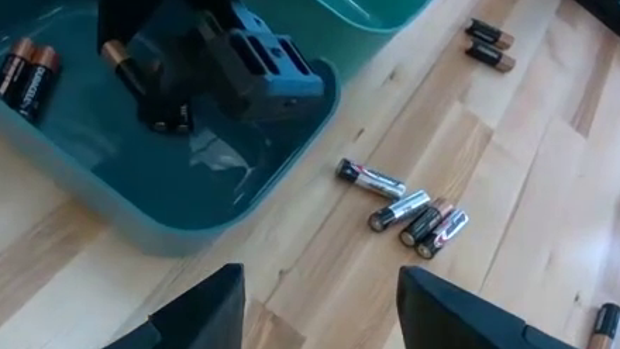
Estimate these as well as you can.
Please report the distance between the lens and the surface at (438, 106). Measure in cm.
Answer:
Approximately 40.7 cm.
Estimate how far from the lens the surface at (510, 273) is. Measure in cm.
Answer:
Approximately 34.7 cm.
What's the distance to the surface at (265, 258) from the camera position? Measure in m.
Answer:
Approximately 0.278 m.
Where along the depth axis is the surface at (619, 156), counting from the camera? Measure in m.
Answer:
Approximately 0.473 m.
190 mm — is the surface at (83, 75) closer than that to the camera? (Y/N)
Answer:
N.
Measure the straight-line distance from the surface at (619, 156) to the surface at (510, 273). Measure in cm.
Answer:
Approximately 22.1 cm.
